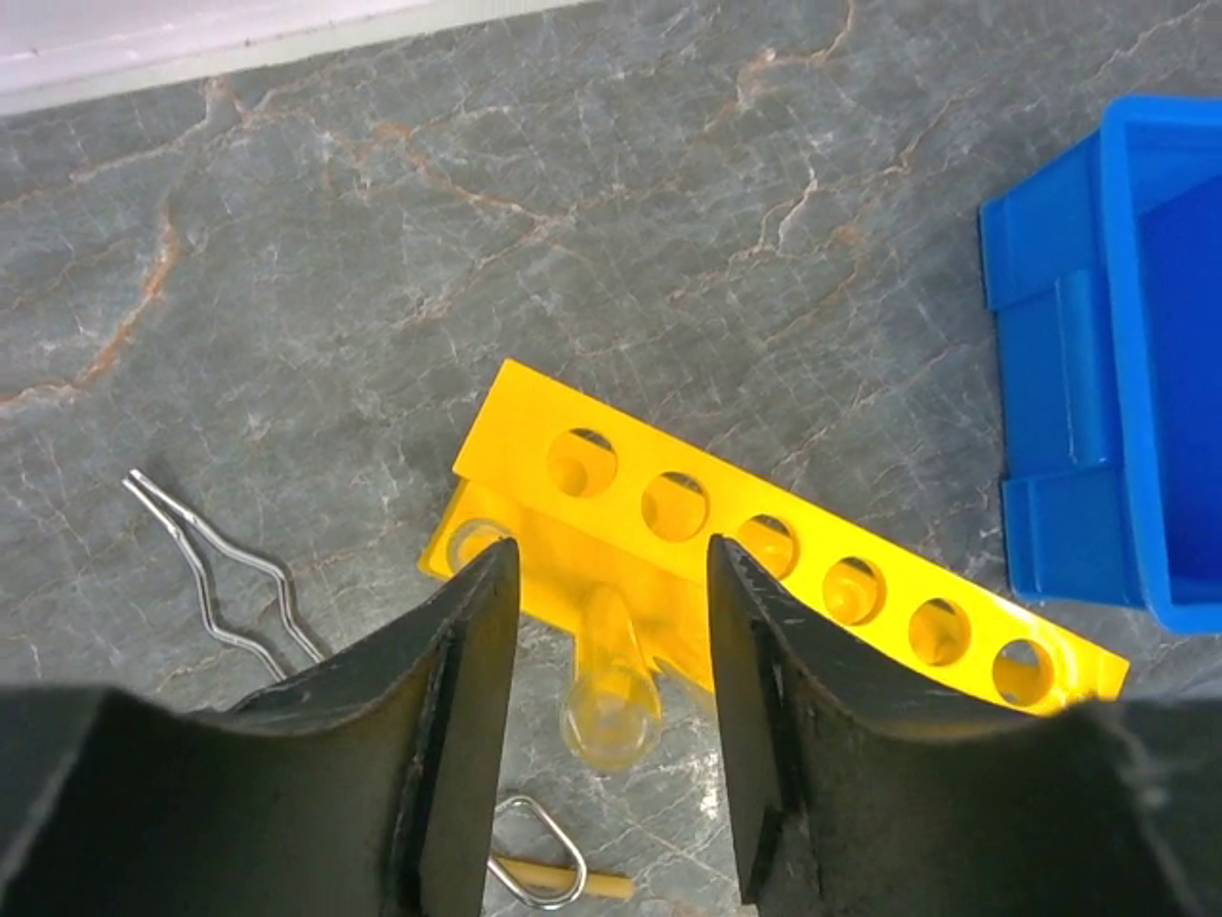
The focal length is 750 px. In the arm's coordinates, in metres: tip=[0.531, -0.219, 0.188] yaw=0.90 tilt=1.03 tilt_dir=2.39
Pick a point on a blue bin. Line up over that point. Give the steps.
Blue bin: pixel (1100, 247)
Spot straight below the gripper: (568, 563)
Offset right in the picture: about 0.195 m
Offset up in the picture: about 0.115 m
Picture right, in the arm's axes = (cos(yaw), sin(yaw)) = (cos(0.90), sin(0.90)) = (0.622, 0.783)
Picture up, in the arm's axes = (-sin(yaw), cos(yaw)) = (-0.783, 0.622)
Move = offset right * picture right + offset up * picture up = 0.195 * (0.622, 0.783) + 0.115 * (-0.783, 0.622) = (0.031, 0.224) m
Goal = tip + move = (0.531, -0.219) + (0.031, 0.224) = (0.562, 0.005) m
Length of the move = sqrt(0.031^2 + 0.224^2) = 0.226 m
Lined up to begin with (within 0.02 m)? 0.226 >= 0.02, so no
